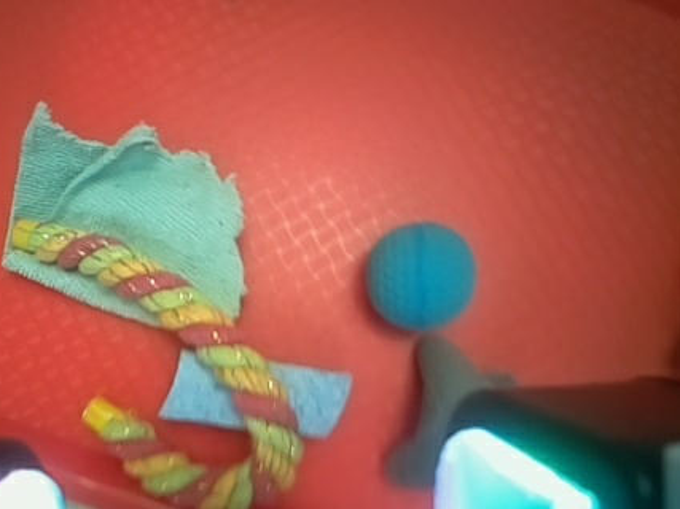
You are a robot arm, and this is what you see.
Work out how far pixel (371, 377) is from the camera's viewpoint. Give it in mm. 216mm
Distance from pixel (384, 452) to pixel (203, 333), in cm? 9.1cm
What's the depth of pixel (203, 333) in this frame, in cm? 17.8cm
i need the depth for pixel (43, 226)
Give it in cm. 19.2cm
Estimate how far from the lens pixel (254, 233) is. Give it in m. 0.221m
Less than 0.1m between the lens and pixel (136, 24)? no
